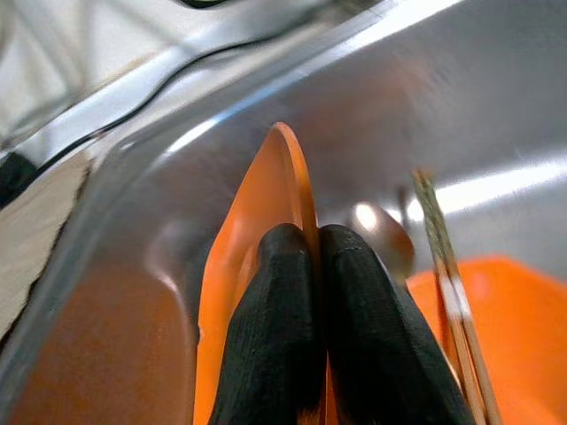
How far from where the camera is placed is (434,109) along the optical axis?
278 mm

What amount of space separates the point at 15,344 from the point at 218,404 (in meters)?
0.187

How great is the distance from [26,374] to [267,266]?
0.599ft

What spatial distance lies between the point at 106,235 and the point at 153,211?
40 millimetres

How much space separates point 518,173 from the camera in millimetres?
303

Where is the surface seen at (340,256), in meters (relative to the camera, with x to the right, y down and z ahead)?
(0.012, 0.010, 0.074)

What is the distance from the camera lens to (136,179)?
0.274 meters

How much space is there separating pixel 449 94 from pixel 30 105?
41.2 centimetres

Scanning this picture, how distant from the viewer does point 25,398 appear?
0.572 ft

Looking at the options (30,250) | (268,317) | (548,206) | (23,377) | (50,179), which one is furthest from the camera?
(50,179)

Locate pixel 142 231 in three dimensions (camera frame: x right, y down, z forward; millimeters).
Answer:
(-109, 19, 271)

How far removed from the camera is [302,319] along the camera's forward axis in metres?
0.061

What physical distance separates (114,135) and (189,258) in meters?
0.144

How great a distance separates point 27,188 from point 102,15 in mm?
186

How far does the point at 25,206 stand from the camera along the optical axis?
30.7 cm

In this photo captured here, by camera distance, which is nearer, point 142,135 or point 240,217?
point 240,217

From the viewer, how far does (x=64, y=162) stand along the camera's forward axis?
1.160 feet

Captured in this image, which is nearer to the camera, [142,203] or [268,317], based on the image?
[268,317]

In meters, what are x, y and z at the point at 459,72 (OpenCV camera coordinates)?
(0.129, -0.099, 0.259)

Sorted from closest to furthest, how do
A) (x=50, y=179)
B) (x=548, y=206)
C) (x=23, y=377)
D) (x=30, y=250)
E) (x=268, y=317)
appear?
(x=268, y=317)
(x=23, y=377)
(x=30, y=250)
(x=548, y=206)
(x=50, y=179)

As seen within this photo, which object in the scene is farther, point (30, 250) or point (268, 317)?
point (30, 250)

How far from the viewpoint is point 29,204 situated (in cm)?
30.7

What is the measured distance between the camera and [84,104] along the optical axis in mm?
374
